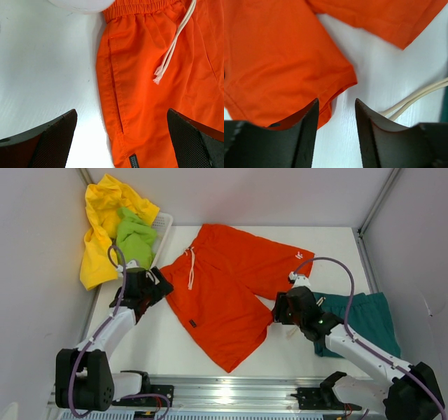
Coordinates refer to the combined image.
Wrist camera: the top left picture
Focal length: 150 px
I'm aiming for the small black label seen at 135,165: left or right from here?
It's right for the small black label seen at 135,165.
